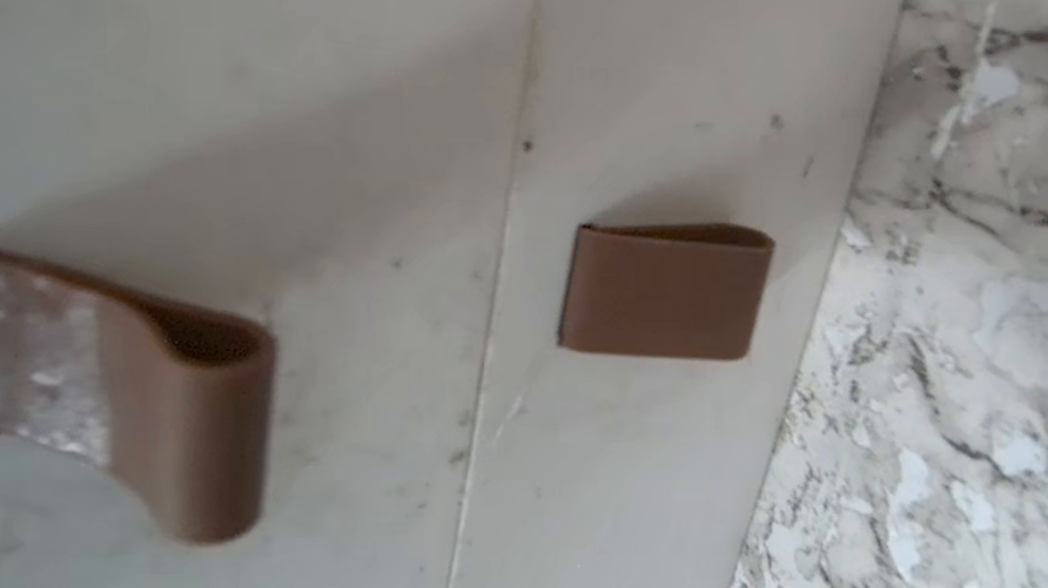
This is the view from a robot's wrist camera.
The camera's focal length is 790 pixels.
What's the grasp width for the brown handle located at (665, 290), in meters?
Around 0.022 meters across.
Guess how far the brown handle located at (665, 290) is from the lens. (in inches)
I'd say 5.1 inches.
